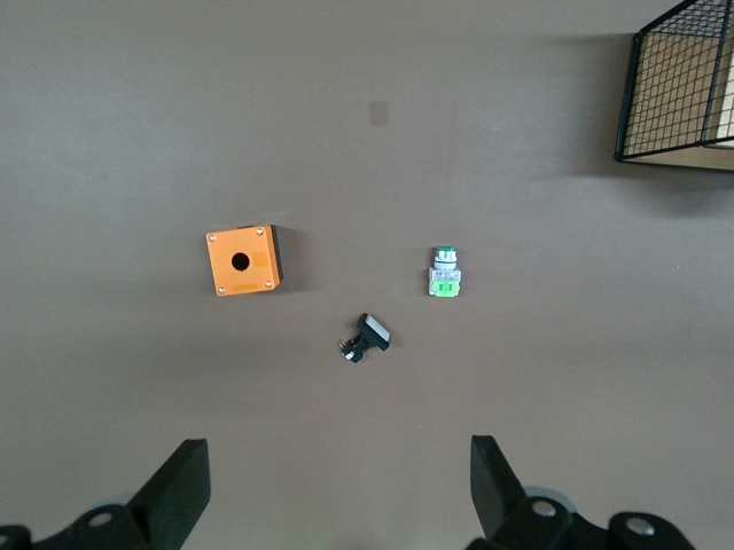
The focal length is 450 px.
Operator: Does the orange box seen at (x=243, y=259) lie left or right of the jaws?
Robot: left
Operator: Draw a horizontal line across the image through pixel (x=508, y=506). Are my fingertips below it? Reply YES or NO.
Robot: NO
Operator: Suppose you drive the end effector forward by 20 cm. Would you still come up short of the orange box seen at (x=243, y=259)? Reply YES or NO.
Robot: YES
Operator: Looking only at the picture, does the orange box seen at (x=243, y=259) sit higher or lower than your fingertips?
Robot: higher
